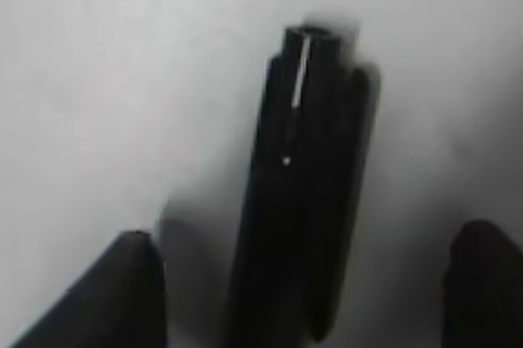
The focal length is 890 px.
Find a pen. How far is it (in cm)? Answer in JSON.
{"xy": [308, 166], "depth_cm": 10.4}
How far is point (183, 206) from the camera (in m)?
0.117
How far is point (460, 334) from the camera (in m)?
0.110
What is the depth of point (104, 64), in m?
0.113
